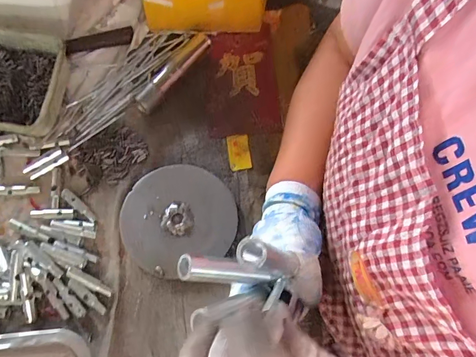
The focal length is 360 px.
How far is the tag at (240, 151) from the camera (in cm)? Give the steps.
Edge pixels: (235, 135), (241, 171)
Real size ≈ 4.3 cm
Apparent size = √((241 - 235)² + (171 - 135)²) = 36 px
Distance from the camera = focal length × real size / apparent size = 360 × 4.3 / 36 = 43.0 cm
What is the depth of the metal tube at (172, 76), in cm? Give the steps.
Edge pixels: (206, 34), (138, 109)
Real size ≈ 12.7 cm
Apparent size = √((206 - 138)² + (109 - 34)²) = 101 px
Distance from the camera = focal length × real size / apparent size = 360 × 12.7 / 101 = 45.3 cm
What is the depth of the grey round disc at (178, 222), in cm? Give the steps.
Edge pixels: (119, 222), (238, 222)
Real size ≈ 13.2 cm
Apparent size = 238 - 119 = 119 px
Distance from the camera = focal length × real size / apparent size = 360 × 13.2 / 119 = 39.9 cm
